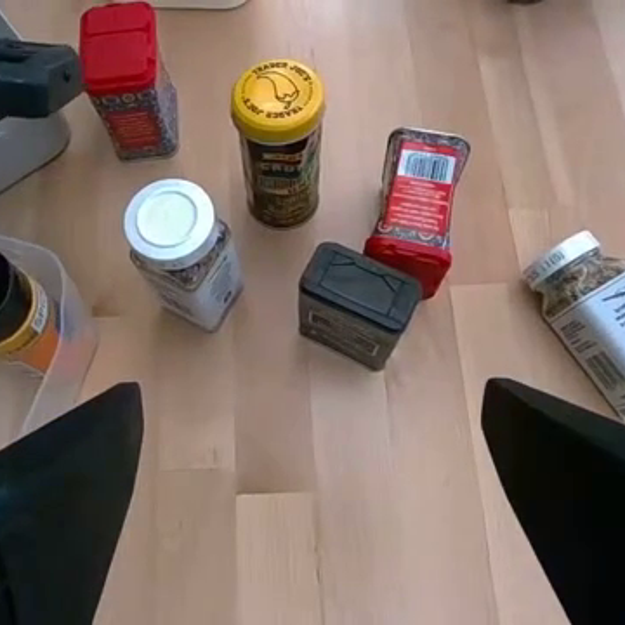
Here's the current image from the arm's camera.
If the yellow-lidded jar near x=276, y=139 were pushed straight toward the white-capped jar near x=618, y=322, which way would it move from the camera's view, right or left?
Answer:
right
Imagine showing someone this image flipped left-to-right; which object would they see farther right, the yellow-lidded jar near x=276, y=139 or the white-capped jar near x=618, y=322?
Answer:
the yellow-lidded jar
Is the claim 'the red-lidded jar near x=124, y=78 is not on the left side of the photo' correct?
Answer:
no
